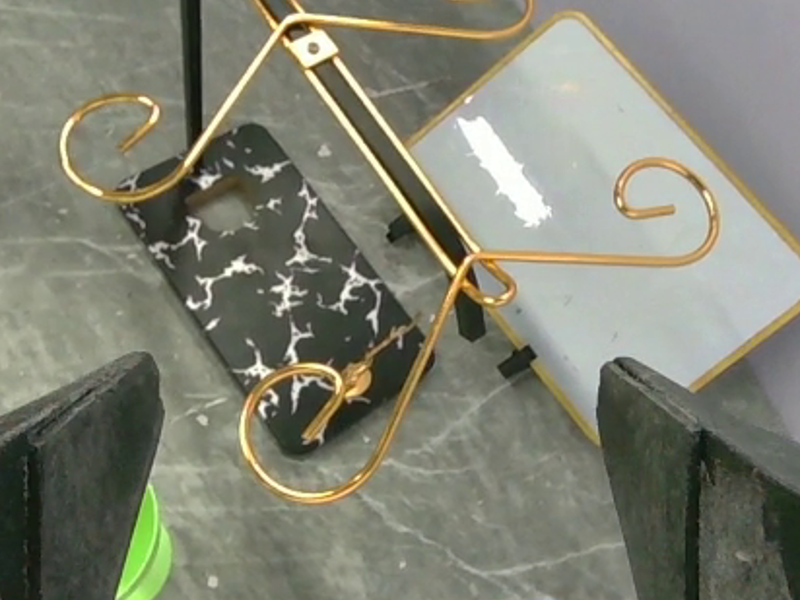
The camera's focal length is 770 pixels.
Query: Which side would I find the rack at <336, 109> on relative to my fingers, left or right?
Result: Left.
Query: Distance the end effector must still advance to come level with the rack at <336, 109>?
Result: 8.1 in.
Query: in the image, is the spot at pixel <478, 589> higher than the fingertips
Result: No.
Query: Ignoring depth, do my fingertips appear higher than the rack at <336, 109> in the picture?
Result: No.
